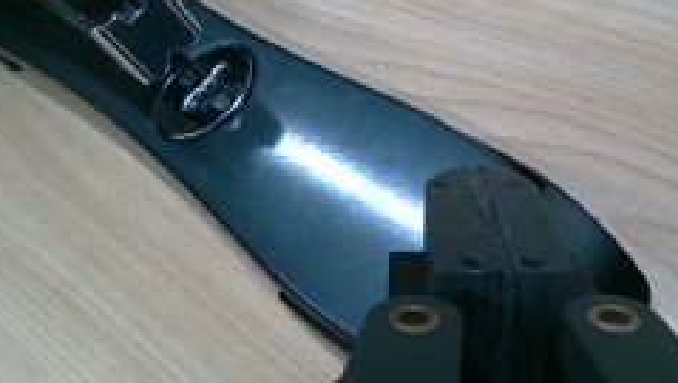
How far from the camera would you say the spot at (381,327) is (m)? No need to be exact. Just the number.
0.07

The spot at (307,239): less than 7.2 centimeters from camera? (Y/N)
N

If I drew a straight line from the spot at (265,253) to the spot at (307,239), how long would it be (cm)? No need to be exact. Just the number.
1

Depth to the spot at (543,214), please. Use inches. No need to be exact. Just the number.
3

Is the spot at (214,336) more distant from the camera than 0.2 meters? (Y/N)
N

